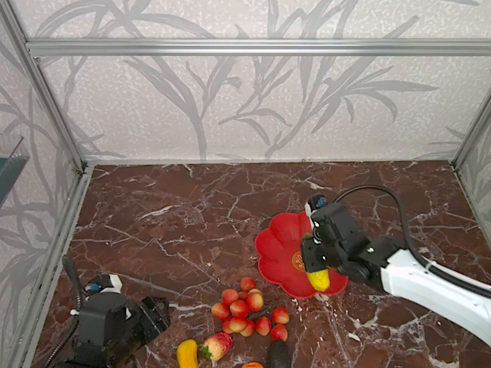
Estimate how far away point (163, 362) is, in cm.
85.7
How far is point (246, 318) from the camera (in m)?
0.869
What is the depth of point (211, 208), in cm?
112.6
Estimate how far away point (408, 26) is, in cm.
96.0
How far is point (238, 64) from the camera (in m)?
1.023
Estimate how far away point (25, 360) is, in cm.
87.6
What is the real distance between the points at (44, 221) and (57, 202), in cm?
8.8
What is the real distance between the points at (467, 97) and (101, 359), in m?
1.107
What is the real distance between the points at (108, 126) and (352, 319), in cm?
85.4
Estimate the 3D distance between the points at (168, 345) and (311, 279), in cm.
34.7
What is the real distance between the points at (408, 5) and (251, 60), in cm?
38.6
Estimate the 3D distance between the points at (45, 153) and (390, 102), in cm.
97.0
